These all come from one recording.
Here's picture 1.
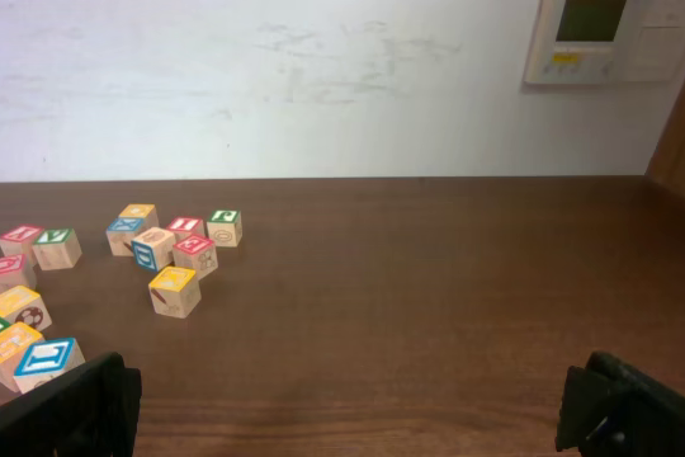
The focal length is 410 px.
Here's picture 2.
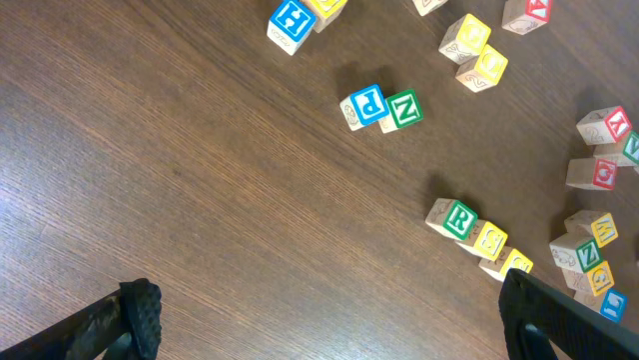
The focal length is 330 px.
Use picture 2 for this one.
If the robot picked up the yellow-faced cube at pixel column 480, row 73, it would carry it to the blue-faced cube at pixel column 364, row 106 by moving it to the left in the frame.
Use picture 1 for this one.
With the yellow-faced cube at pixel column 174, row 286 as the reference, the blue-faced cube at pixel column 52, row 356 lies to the left in the picture.
